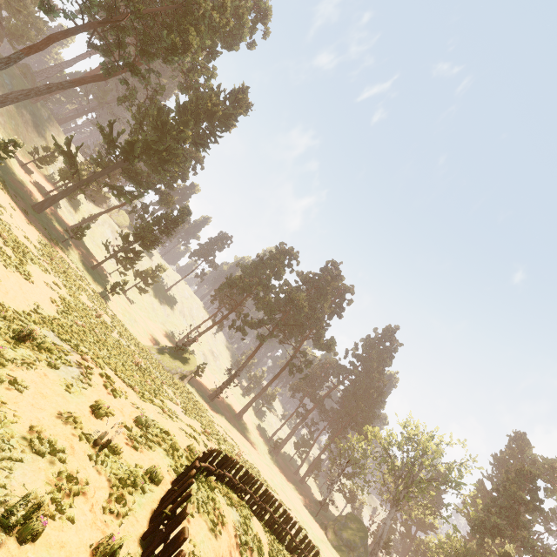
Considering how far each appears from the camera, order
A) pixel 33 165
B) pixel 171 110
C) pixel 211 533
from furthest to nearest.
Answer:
pixel 33 165
pixel 171 110
pixel 211 533

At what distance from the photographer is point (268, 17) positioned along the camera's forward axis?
42375 mm

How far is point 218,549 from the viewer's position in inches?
336

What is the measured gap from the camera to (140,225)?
131 ft

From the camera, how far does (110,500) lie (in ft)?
21.8

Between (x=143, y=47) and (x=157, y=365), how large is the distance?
34.7 meters

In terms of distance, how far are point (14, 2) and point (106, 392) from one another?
75.6 metres

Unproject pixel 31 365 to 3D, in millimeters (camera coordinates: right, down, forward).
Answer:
(-7911, 2804, 8930)

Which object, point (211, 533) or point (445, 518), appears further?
point (445, 518)

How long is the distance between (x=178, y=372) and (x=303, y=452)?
49.0 m

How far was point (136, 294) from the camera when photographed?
59.4 metres

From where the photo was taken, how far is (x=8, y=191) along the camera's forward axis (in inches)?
1045

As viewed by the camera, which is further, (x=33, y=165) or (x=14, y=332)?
(x=33, y=165)

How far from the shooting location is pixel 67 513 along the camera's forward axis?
5449 millimetres

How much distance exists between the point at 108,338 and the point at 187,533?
62.6 ft

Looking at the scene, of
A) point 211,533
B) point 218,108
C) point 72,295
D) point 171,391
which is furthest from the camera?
point 218,108

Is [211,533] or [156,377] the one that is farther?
[156,377]

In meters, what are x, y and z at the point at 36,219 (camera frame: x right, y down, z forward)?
(-26.42, -6.43, 30.47)

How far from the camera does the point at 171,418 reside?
13.4m

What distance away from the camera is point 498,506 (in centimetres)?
3856

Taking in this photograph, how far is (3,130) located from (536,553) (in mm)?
92598

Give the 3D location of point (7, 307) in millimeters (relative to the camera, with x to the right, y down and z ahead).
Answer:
(-11271, 1212, 11578)

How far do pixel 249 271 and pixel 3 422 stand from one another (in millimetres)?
44751
